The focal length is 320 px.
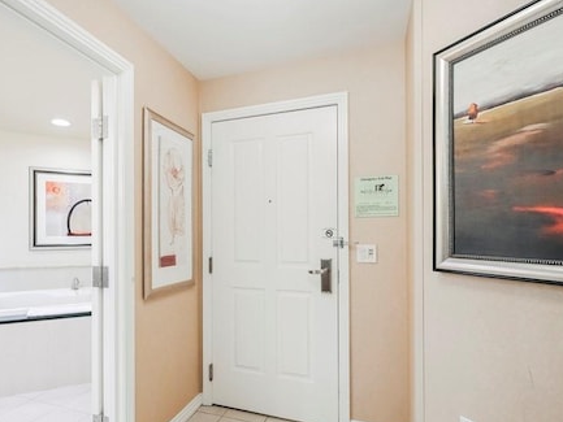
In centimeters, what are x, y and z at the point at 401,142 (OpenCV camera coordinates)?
(68, -39, 204)

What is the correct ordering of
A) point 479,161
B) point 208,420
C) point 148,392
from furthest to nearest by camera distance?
point 208,420 → point 148,392 → point 479,161

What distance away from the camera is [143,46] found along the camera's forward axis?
1.81 metres

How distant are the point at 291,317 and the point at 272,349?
0.27 m

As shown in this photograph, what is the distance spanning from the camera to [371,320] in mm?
2006

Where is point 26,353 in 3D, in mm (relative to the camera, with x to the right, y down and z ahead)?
(-1995, 1116, 2235)

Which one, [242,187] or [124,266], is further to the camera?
[242,187]

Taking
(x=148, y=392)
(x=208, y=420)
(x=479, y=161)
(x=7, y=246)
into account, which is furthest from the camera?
(x=7, y=246)

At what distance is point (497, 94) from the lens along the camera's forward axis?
1.25 meters

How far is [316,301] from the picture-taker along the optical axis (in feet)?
6.86

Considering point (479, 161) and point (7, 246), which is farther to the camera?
point (7, 246)

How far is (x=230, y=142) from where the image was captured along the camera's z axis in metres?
2.31

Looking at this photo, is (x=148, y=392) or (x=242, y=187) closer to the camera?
(x=148, y=392)

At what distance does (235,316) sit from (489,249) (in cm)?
157

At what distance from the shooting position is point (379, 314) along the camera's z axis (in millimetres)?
1996

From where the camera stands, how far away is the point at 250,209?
2235 millimetres

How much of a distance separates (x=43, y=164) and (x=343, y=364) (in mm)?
3681

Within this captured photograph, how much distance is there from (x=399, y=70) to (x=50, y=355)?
10.6 ft

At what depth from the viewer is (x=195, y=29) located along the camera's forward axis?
1.85 metres

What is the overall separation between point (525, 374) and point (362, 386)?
3.53 ft

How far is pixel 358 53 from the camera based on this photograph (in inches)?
85.1

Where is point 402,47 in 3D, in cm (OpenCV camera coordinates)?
(69, -95, 209)

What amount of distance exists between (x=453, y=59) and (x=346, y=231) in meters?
1.02
